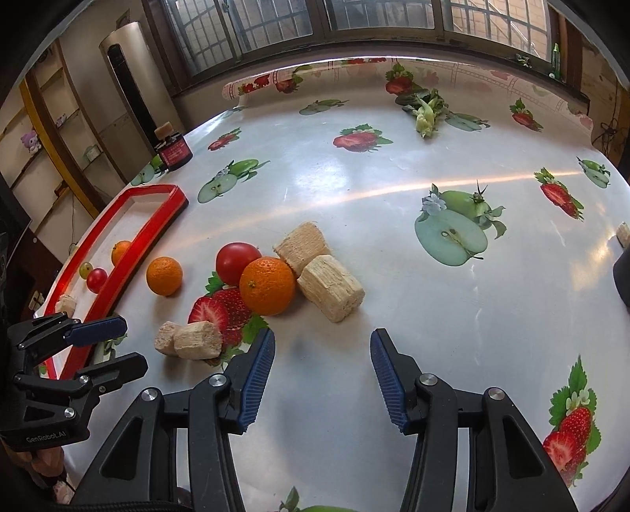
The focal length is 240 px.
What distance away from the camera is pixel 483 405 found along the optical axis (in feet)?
0.202

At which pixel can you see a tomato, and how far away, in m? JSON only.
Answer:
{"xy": [238, 263], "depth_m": 0.159}

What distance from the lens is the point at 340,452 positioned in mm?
102

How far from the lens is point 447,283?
5.72 inches

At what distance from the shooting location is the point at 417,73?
338 mm

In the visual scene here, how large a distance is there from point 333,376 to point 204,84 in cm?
205.5

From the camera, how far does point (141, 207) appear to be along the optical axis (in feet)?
1.010

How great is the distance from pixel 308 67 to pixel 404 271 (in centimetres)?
46.5

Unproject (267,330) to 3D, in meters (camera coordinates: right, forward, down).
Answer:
(-0.026, 0.114, 0.029)

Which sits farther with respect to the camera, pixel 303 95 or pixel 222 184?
pixel 303 95

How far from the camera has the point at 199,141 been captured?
17.06 inches

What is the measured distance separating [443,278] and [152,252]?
0.289 metres

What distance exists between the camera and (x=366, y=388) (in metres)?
0.120

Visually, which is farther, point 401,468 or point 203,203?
point 203,203

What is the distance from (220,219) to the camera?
0.232 metres

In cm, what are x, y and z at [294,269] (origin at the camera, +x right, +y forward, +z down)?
(-1.7, 15.0, -0.1)

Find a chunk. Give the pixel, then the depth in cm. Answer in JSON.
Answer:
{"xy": [329, 286], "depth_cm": 13.4}

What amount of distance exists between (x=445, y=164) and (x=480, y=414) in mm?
242

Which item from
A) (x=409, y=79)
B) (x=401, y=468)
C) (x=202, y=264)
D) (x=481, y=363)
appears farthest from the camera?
(x=409, y=79)
